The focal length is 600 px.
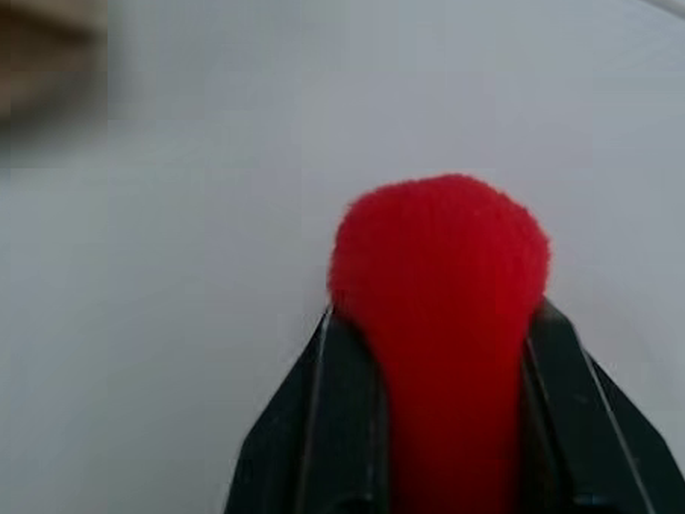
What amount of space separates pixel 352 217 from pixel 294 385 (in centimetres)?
2.6

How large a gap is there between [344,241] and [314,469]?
33 mm

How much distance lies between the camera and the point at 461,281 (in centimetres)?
7.0

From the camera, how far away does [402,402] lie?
6.7 cm

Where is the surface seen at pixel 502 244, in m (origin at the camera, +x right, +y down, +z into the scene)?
(0.020, -0.002, 0.073)

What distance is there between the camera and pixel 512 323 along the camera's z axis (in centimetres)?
7.0

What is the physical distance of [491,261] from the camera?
0.071m

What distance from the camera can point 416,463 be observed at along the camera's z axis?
0.066 meters

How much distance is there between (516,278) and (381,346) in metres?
0.018

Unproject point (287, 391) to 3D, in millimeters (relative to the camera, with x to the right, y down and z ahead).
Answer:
(-6, 15, 70)

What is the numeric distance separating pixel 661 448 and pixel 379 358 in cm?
3.1

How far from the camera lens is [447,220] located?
0.074 m

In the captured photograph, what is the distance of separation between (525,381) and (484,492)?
0.013 meters

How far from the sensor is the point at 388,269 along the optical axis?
2.91 inches

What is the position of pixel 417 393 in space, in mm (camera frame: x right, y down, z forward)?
(8, 15, 67)

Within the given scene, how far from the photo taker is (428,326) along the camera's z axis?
69mm

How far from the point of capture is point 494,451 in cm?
6.5
